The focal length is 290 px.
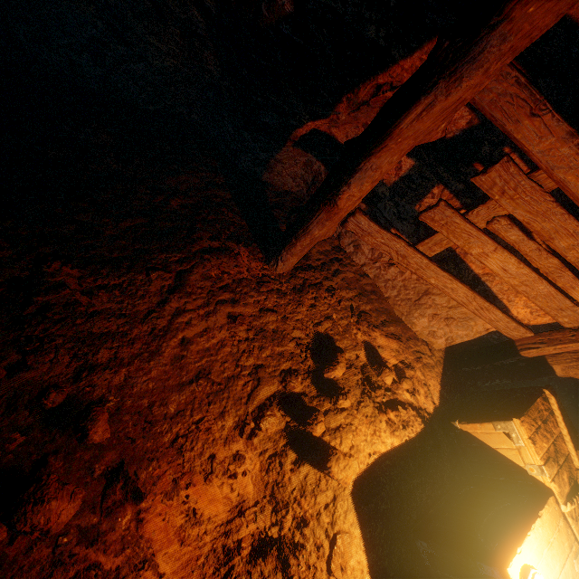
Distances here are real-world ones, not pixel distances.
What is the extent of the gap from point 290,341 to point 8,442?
87.0 inches

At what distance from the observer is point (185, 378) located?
8.01 feet

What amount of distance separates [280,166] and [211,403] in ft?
8.99

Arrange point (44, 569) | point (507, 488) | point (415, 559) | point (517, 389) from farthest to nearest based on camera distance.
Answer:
point (517, 389) → point (507, 488) → point (415, 559) → point (44, 569)

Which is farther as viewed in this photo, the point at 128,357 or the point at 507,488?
the point at 507,488

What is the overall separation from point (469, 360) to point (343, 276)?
6.85ft

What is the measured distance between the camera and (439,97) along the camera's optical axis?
5.09 ft

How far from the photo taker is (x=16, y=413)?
1.86 meters

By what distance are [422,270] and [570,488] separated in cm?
242

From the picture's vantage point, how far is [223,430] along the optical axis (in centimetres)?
246

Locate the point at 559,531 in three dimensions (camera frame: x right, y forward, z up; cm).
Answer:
(225, 242, -202)

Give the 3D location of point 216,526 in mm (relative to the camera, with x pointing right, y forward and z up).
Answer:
(-549, 2182, -1783)

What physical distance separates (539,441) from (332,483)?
2.04m

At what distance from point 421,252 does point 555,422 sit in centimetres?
227

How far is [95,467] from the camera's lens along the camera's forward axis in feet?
6.30

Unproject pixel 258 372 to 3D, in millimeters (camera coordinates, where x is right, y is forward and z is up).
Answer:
(-301, 2791, -798)

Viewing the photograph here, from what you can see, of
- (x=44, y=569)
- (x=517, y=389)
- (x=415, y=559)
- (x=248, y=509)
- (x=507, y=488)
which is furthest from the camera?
(x=517, y=389)

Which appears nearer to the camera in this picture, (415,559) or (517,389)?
(415,559)

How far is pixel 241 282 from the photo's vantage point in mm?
3027

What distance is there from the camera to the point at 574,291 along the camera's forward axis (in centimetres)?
273

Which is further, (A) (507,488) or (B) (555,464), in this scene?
(A) (507,488)

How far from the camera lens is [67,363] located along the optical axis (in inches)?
80.3

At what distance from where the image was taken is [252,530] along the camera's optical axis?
7.39 ft
